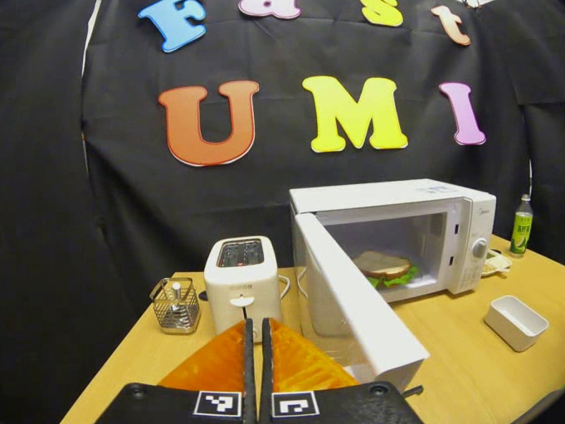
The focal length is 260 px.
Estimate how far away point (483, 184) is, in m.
0.79
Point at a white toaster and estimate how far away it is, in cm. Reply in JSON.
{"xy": [239, 283], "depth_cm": 37.4}
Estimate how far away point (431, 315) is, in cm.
40.4
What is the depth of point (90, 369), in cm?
54.3
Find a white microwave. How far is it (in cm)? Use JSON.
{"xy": [401, 205], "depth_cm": 39.7}
